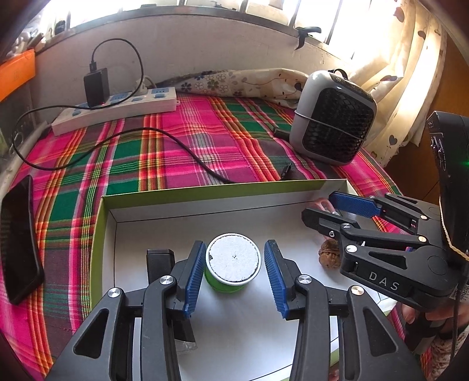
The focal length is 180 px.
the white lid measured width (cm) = 3.4
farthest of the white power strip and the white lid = white power strip
